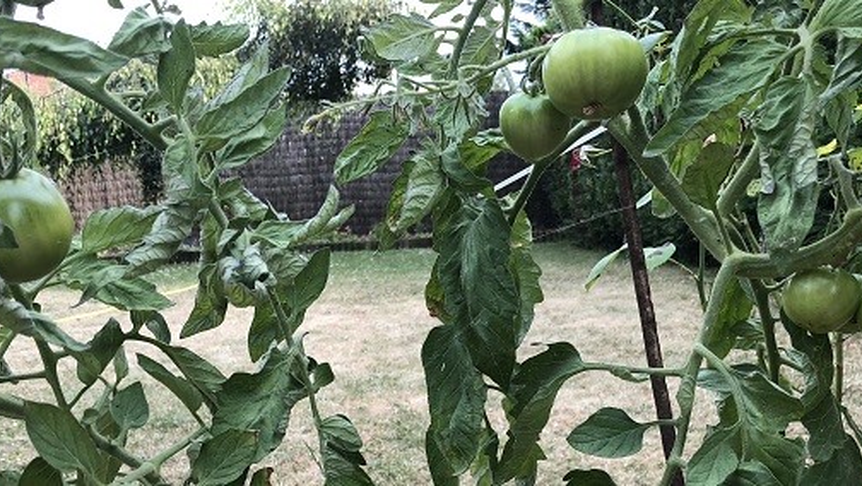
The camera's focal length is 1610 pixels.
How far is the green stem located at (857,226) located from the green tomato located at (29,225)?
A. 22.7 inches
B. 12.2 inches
A
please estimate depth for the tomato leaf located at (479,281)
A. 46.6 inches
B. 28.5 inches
A
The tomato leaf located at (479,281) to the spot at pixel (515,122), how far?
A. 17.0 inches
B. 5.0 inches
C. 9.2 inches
B
